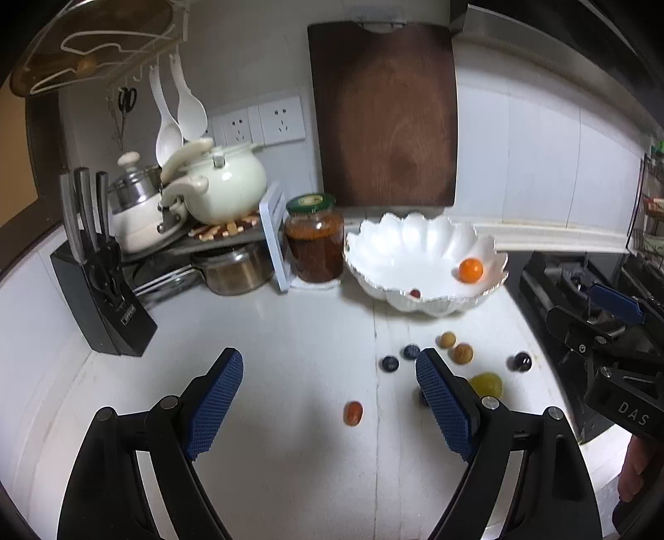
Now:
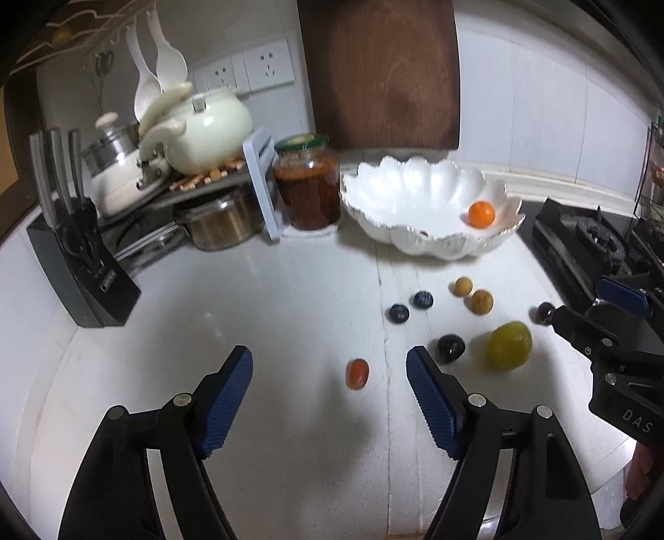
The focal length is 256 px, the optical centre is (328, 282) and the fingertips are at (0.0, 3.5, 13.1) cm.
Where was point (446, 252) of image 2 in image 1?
[434, 310]
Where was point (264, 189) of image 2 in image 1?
[276, 242]
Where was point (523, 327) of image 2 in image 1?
[495, 377]
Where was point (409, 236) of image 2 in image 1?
[401, 298]
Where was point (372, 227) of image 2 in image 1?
[370, 287]
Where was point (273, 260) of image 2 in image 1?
[281, 308]
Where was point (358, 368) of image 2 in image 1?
[354, 409]
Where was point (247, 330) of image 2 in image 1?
[253, 367]
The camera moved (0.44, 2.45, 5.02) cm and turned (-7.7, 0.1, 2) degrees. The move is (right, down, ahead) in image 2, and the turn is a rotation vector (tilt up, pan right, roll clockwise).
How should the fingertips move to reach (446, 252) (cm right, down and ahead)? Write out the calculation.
Match in image 1: (434, 310)
Lens distortion: too large to triangulate
Depth ≈ 27.2 cm
Right of the camera ≈ 13.6 cm
Down from the camera ≈ -3.4 cm
Offset = (right, down, depth) - fingertips = (13.6, -3.4, 27.2) - (0.0, 3.5, 13.1) = (13.6, -6.9, 14.1) cm
Between the fingers? no
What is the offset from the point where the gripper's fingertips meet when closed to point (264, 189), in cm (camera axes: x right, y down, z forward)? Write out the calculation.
Match in image 1: (276, 242)
Lens distortion: too large to triangulate
Depth ≈ 32.6 cm
Right of the camera ≈ -8.7 cm
Down from the camera ≈ -12.7 cm
Offset = (right, down, depth) - fingertips = (-8.7, -12.7, 32.6) - (0.0, 3.5, 13.1) = (-8.7, -16.2, 19.5) cm
Between the fingers? no
